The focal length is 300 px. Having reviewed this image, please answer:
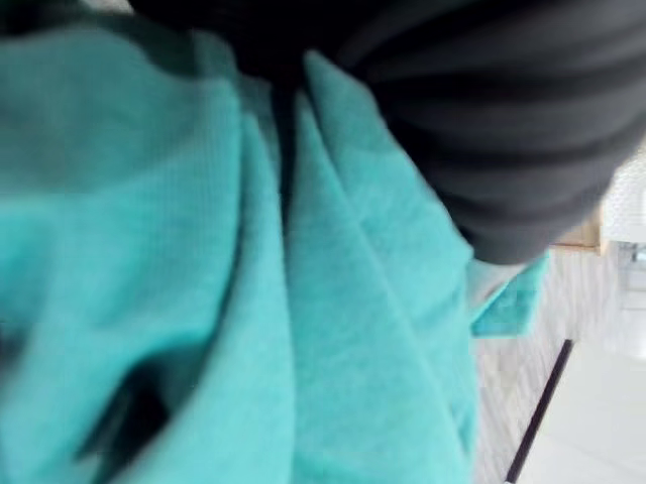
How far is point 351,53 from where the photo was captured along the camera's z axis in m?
0.060

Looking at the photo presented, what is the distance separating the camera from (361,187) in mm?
61

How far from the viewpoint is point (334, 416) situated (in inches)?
2.46

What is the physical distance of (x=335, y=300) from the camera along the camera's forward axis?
0.201ft

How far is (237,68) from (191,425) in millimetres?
68

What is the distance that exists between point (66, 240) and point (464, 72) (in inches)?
2.72

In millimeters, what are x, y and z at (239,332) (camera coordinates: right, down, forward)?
(-16, 14, 51)

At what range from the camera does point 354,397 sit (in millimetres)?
62

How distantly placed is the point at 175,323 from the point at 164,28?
52mm

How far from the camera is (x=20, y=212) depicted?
1.61 inches

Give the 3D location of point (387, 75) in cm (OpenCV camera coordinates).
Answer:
(1.1, -3.5, 6.0)

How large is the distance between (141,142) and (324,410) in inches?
2.34

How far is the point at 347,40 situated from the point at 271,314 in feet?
0.176

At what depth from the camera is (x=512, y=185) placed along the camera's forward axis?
0.198 feet

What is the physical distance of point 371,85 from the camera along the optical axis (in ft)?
0.205

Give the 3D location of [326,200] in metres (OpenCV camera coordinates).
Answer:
(-0.001, -0.010, 0.059)

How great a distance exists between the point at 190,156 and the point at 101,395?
40 millimetres

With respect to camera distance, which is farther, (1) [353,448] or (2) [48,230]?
(1) [353,448]

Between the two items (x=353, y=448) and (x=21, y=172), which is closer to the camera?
(x=21, y=172)

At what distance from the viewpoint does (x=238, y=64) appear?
0.216 ft
